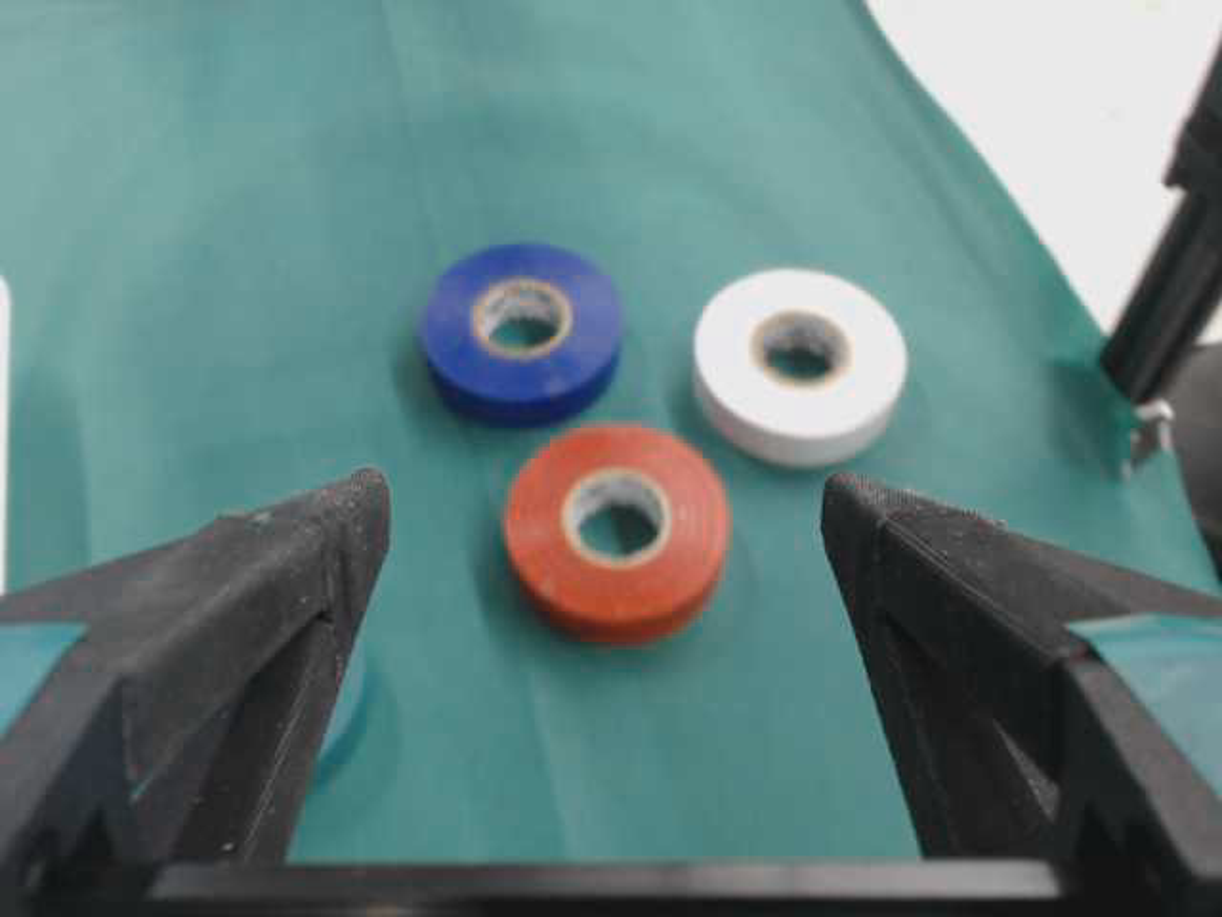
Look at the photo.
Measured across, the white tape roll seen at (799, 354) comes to 7.7 cm.
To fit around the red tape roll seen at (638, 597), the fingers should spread 7.4 cm.
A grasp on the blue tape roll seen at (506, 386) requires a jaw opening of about 7.4 cm.
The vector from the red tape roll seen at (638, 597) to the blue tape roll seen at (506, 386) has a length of 9.7 cm.
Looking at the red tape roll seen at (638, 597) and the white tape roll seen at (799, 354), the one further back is the white tape roll.
